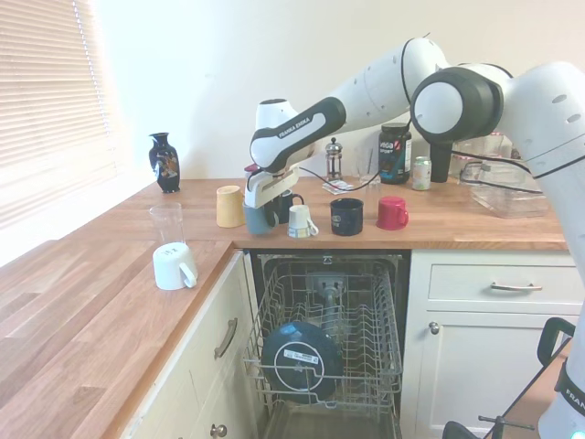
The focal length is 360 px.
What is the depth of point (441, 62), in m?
0.559
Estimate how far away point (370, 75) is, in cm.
61.5
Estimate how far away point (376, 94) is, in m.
0.615
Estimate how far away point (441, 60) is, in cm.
56.1
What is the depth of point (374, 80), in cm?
60.9
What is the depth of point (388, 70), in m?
0.588
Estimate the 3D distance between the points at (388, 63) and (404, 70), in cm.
3.2
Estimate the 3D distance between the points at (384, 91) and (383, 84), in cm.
1.0
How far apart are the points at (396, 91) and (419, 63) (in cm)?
5.3
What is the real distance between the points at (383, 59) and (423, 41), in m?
0.067
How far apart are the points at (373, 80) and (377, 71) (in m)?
0.014
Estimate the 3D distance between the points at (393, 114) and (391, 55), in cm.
9.9
